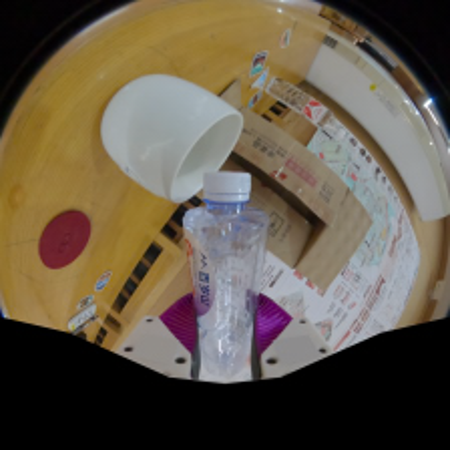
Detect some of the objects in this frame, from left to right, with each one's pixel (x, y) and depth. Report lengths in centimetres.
brown cardboard box: [266, 145], 31.5 cm
brown cardboard box: [288, 234], 35.6 cm

